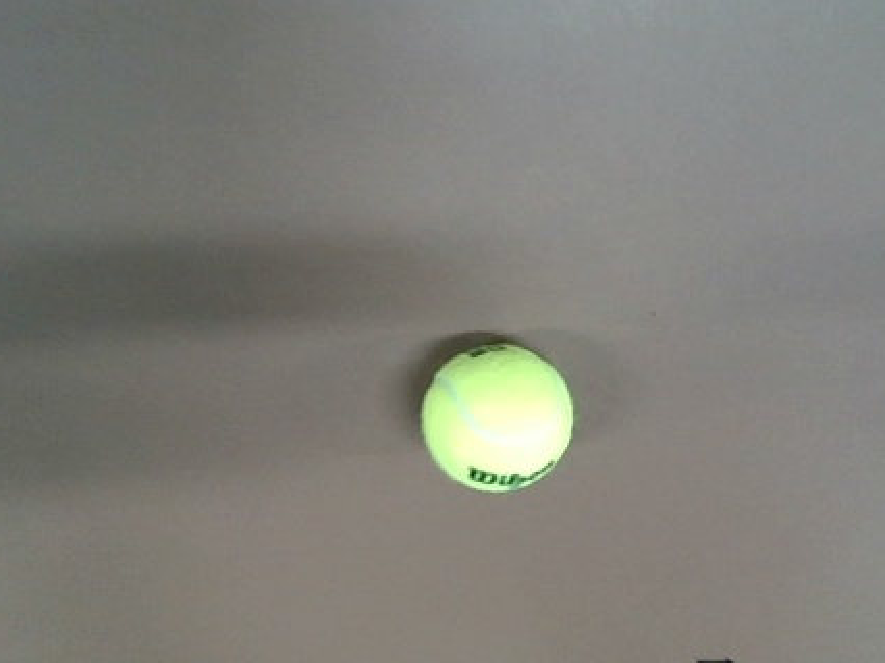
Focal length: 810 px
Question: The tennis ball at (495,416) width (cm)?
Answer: 6.7 cm

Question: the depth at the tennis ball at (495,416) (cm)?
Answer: 34.7 cm

